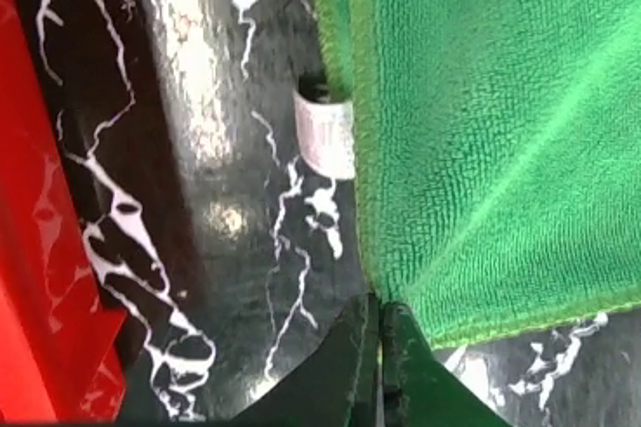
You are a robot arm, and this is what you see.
Prompt: The white label, relative to the gripper: left side or right side?
Response: left

Prompt: Please estimate the fingertips' distance from the green towel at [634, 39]. Report lengths in centimetres.
Response: approx. 10.5 centimetres

Prompt: Along the line the hand is pointing, how far ahead of the fingertips does the white label lie? Report lengths in centimetres.
Response: approx. 7.6 centimetres

